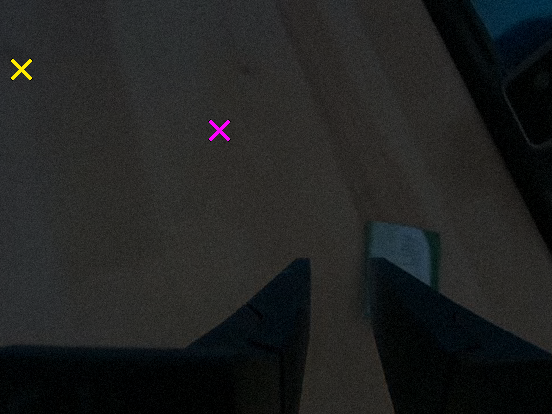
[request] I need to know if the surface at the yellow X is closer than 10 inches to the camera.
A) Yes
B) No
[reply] A)
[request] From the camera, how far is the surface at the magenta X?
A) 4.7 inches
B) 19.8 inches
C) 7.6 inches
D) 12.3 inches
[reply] C)
